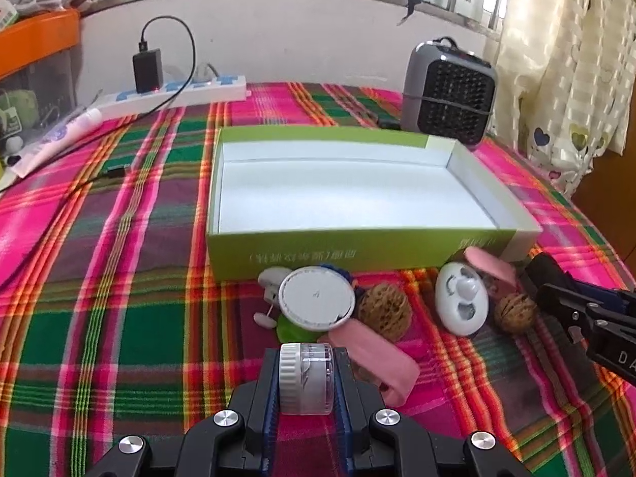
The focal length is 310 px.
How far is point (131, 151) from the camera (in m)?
0.282
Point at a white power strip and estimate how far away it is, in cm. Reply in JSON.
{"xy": [226, 89], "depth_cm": 38.3}
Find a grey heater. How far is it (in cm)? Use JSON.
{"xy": [450, 86], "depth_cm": 27.8}
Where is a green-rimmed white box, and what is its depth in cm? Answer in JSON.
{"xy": [356, 199], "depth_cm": 24.3}
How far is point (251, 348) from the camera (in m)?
0.152
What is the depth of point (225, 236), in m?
0.150
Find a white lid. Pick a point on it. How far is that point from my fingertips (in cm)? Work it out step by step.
Where the fingertips would meet: pixel (303, 358), depth ≈ 13.1 cm
White lid: pixel (317, 297), depth ≈ 13.7 cm
Ahead = object depth − fingertip depth = 13.7 − 13.1 = 0.6 cm
Right of the fingertips ≈ 0.6 cm
Down from the fingertips ≈ -2.6 cm
Straight-line distance = √(ahead² + right² + down²) = √(0.6² + 0.6² + (-2.6)²) = 2.7 cm
